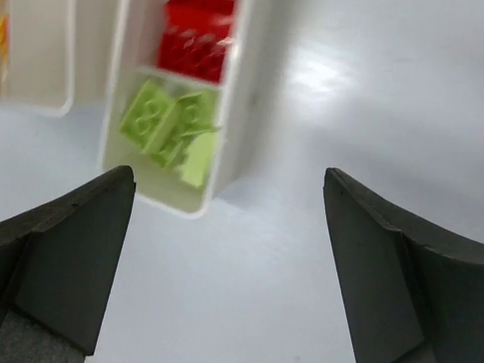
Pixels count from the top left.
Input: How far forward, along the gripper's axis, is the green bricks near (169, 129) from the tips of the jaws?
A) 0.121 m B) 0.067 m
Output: A)
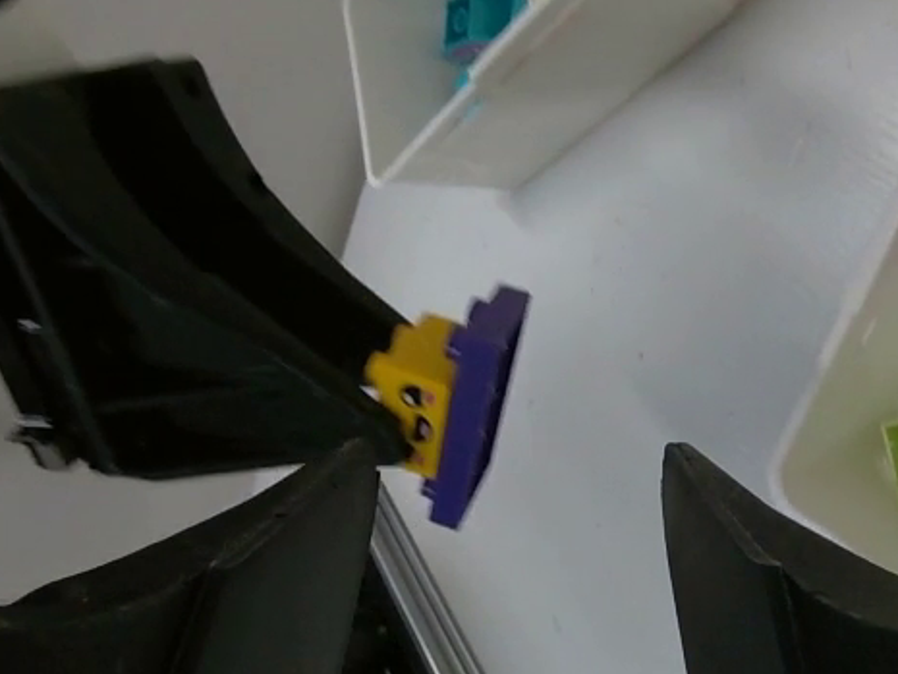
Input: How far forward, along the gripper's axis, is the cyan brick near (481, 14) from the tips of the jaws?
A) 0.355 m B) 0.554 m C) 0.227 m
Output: A)
